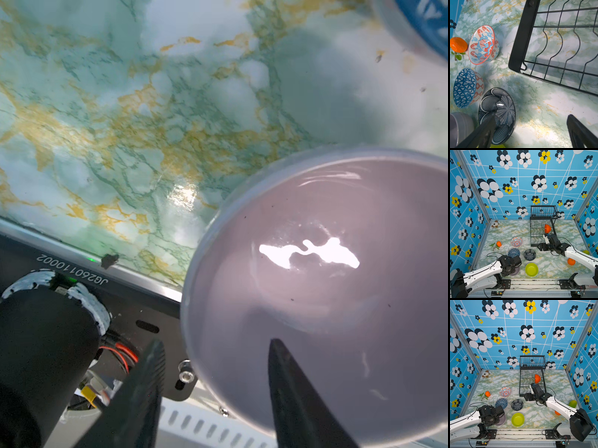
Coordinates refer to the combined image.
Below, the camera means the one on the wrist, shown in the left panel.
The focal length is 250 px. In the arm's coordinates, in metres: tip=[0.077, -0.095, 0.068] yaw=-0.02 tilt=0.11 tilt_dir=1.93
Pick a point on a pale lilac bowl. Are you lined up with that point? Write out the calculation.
Pale lilac bowl: at (365, 291)
Spot straight below the gripper: (212, 312)
Error right in the picture: about 0.080 m
Error up in the picture: about -0.003 m
Picture right, in the arm's axes = (cos(yaw), sin(yaw)) = (cos(-0.02), sin(-0.02)) = (1.000, -0.020)
Picture up, in the arm's axes = (-sin(yaw), cos(yaw)) = (0.020, 1.000)
Move = error right * picture right + error up * picture up = 0.080 * (1.000, -0.020) + (-0.003) * (0.020, 1.000) = (0.080, -0.005) m
Goal = tip + move = (0.077, -0.095) + (0.080, -0.005) = (0.157, -0.100) m
Distance to move = sqrt(0.080^2 + (-0.005)^2) = 0.080 m
Lined up (within 0.02 m)? 0.080 >= 0.02, so no
